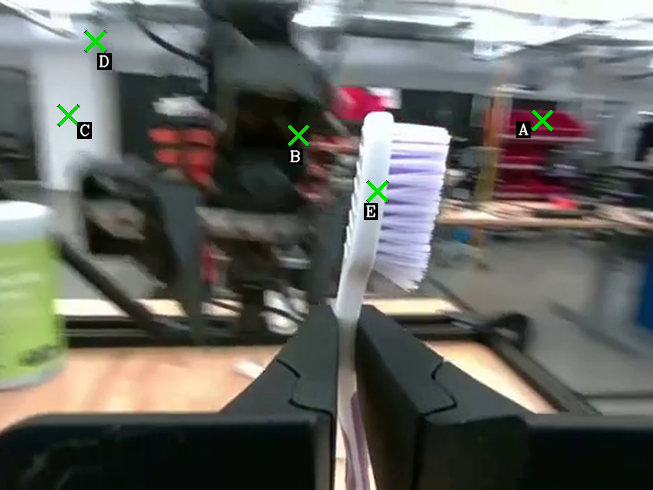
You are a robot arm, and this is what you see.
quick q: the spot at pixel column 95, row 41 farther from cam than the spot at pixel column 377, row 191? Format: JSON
{"estimate": true}
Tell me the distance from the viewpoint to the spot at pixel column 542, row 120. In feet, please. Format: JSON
{"estimate_ft": 14.8}
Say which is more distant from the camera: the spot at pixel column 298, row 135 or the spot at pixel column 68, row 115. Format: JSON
{"estimate": "spot at pixel column 68, row 115"}
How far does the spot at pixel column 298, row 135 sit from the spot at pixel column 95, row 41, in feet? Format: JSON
{"estimate_ft": 17.8}
